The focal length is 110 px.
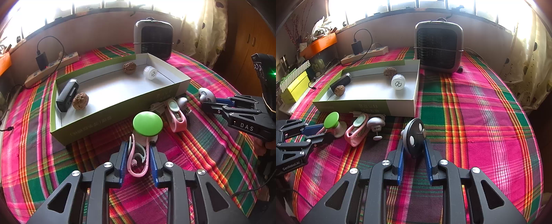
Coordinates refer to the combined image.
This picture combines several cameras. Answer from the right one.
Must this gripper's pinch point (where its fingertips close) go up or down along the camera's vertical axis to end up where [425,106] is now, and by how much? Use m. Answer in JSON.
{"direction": "up", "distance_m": 0.051}

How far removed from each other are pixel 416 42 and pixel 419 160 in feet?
0.806

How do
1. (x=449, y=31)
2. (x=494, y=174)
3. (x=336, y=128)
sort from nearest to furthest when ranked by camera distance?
(x=494, y=174) → (x=336, y=128) → (x=449, y=31)

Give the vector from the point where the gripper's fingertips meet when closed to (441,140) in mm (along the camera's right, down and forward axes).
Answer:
(36, -4, 6)

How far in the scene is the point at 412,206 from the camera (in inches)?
3.27

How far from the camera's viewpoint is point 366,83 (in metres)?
0.237

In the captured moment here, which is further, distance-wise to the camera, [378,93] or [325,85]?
[325,85]

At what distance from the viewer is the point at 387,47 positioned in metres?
0.418

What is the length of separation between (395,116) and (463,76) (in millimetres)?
200

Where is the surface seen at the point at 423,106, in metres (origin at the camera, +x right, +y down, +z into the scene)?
(0.017, -0.016, 0.177)

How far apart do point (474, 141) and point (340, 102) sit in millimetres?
222

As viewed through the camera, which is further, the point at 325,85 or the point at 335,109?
the point at 325,85

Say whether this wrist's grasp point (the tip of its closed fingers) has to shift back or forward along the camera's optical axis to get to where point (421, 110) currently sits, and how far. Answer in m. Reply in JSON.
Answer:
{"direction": "forward", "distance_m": 0.042}

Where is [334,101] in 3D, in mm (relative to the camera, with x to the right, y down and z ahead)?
(-143, -25, 152)

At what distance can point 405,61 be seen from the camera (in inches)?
9.10

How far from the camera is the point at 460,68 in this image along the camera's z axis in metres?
0.251

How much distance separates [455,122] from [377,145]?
0.118 meters

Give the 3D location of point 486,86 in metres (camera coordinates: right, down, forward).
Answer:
(0.182, -0.072, 0.210)

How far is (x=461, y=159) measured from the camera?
0.114 metres

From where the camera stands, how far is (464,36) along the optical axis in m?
0.366

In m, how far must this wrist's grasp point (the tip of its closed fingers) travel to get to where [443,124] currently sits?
0.054

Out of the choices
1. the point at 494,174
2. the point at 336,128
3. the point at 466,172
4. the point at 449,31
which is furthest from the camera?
the point at 449,31

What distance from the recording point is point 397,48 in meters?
0.460

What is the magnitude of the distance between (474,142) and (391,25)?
0.585 metres

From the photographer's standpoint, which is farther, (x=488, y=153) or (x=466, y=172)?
(x=488, y=153)

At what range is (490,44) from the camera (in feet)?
1.151

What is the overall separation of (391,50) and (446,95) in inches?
16.06
